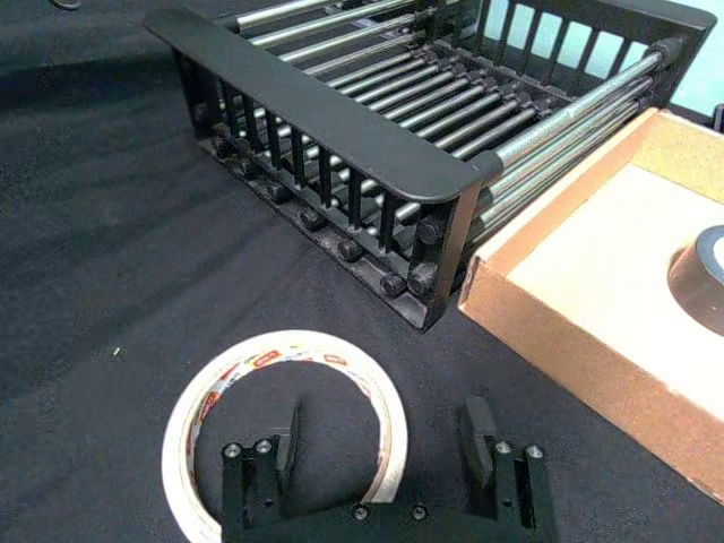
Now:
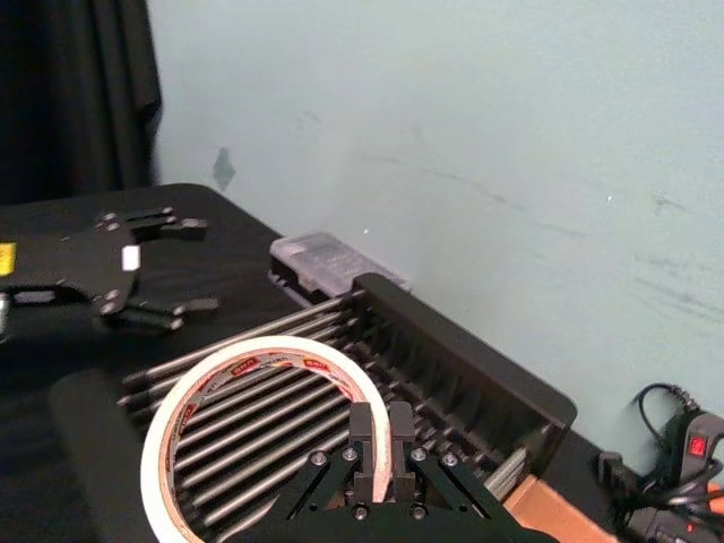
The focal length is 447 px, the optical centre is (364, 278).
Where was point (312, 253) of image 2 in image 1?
out of view
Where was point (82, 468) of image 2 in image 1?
[203, 61]
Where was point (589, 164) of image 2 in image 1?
out of view
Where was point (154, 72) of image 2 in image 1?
out of view
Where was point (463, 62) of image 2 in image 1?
out of view
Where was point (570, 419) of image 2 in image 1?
[709, 24]
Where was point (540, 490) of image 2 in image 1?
[660, 119]
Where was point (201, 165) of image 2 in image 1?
out of view
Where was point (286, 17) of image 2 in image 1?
out of view
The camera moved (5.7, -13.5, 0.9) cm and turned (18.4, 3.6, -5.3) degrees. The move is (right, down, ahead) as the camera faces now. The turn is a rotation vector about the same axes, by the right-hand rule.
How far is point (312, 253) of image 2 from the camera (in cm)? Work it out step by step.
Match in image 1: out of view, so can't triangulate
Depth ≈ 53.0 cm
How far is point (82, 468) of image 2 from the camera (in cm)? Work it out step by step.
Match in image 1: (203, 61)
Lens distortion: small
Without the rotation = (203, 61) rotated by (-18.4, -3.6, 5.3) degrees = (201, 203)
Shift in y = 203 - 468 = -265 px
Pixels from centre = 203 - 278 = -75 px
Depth = (focal length × move down - pixels from centre × move ahead) / shift = (447 × (-13.5) - (-75) × 0.9) / (-265) = (-6034.5 - (-67.5)) / (-265) = -5967 / (-265) = 22.5 cm
